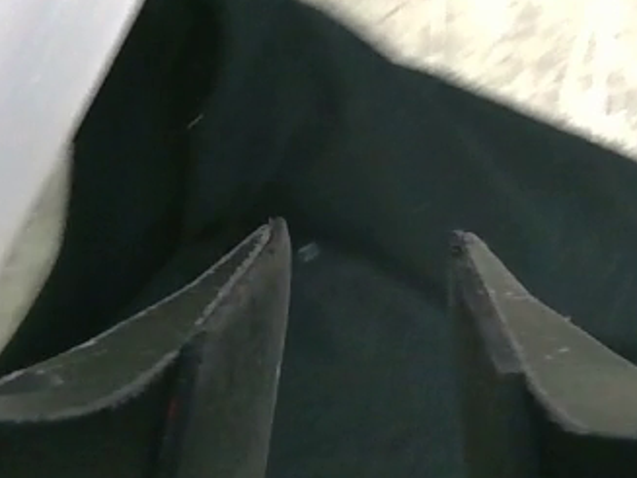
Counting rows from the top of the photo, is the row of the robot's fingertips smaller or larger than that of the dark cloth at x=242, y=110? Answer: The row number is larger for the robot's fingertips.
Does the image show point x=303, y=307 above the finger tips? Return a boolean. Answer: False.
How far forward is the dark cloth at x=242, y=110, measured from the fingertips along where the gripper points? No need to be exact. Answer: Looks like 7 cm.
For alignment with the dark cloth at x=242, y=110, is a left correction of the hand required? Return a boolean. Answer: true
